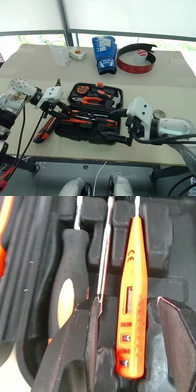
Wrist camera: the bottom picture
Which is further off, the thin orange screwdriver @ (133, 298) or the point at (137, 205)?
the point at (137, 205)
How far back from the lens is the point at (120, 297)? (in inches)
5.0in
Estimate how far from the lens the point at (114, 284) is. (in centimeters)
13.9cm
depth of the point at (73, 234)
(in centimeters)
13.6cm
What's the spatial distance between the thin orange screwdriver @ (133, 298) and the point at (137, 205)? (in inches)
2.8in
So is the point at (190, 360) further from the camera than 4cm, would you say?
yes
